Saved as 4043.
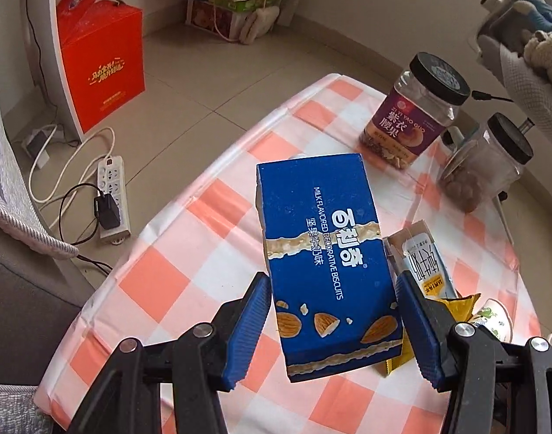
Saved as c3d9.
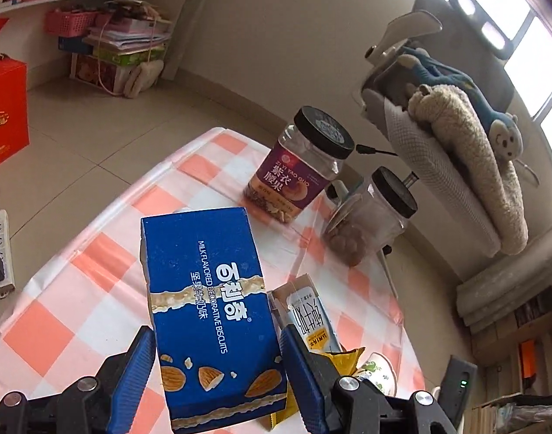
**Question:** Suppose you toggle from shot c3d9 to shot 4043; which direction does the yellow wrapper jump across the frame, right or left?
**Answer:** right

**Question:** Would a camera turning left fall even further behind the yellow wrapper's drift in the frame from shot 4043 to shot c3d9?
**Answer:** no

